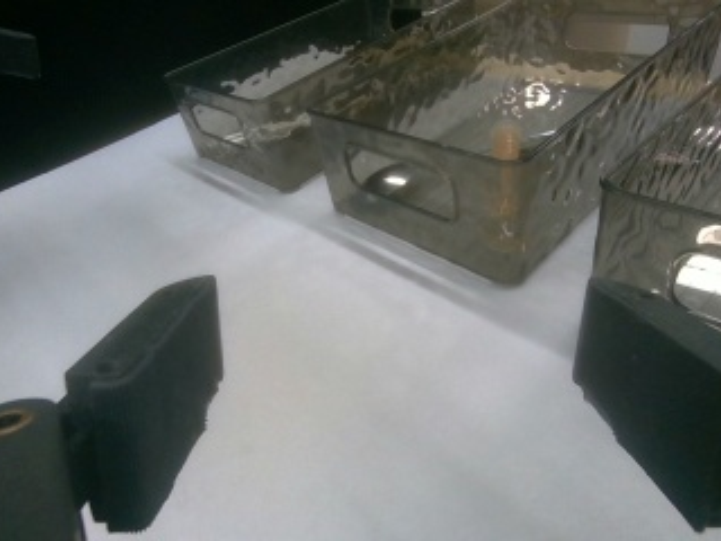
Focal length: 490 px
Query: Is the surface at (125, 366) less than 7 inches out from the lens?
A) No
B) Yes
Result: B
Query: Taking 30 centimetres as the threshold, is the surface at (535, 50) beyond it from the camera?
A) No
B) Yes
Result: B
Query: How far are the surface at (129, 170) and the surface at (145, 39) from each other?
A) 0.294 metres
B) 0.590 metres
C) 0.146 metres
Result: A
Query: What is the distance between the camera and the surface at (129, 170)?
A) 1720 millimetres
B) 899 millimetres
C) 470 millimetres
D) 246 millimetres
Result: C
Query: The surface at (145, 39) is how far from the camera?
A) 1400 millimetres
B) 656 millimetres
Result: B
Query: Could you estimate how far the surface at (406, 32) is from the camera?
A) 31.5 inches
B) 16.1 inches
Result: B
